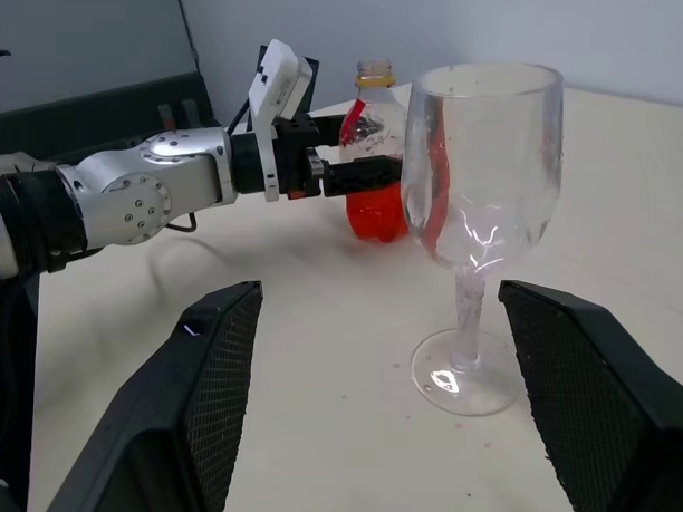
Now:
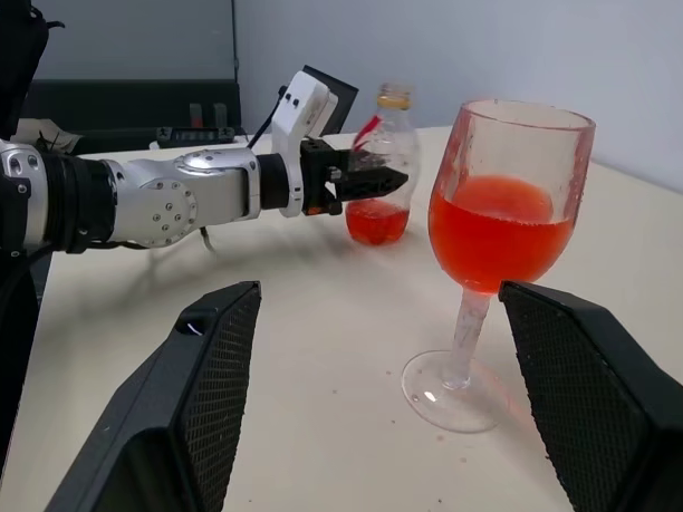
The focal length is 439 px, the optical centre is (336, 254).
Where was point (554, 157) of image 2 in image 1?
[522, 125]
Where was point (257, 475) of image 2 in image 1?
[277, 505]
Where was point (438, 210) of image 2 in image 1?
moved
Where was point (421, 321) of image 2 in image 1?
[421, 302]
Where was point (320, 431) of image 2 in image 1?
[335, 443]
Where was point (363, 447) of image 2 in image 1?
[381, 452]
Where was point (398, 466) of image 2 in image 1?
[420, 466]
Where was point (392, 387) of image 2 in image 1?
[401, 380]
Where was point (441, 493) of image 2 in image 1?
[468, 487]
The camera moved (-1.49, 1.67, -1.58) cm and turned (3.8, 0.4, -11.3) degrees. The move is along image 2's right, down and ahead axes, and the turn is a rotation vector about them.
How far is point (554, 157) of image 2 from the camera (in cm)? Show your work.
Same point in image 1: (522, 125)
Lens distortion: small
Corrected for the turn = (522, 125) rotated by (-3.8, -0.4, 11.3) degrees = (534, 194)
Shift in y = 194 − 157 = 37 px
Pixels from centre = 194 − 254 = -60 px
Depth = (focal length × move down − pixels from centre × move ahead) ÷ shift = (439 × 1.67 − (-60) × (-1.58)) ÷ 37 = (733.13 − 94.8) ÷ 37 = 638.33 ÷ 37 = 17.3 cm
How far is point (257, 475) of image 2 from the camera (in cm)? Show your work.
Same point in image 1: (277, 505)
Lens distortion: small
Corrected for the turn = (277, 505) rotated by (-3.8, -0.4, 11.3) degrees = (218, 528)
Shift in y = 528 − 475 = 53 px
Pixels from centre = 528 − 254 = 274 px
Depth = (focal length × move down − pixels from centre × move ahead) ÷ shift = (439 × 1.67 − 274 × (-1.58)) ÷ 53 = (733.13 − (-432.92)) ÷ 53 = 1166.05 ÷ 53 = 22.0 cm
